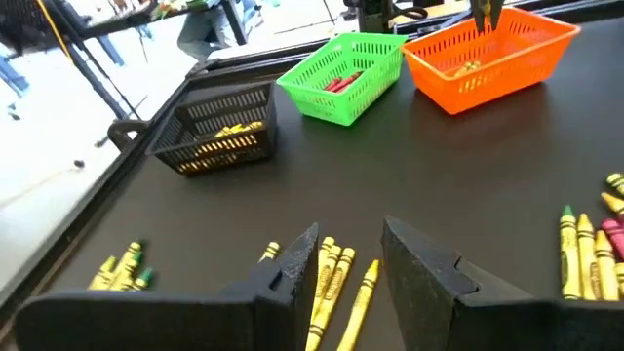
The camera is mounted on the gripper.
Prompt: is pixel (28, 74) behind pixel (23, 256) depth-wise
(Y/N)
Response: Y

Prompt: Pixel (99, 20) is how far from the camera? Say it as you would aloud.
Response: one hundred eighty-one centimetres

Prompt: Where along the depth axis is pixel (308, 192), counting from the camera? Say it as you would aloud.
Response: thirty-four centimetres

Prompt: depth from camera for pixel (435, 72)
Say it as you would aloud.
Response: thirty-four centimetres

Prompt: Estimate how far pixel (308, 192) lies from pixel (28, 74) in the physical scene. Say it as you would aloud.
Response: four hundred sixty-four centimetres

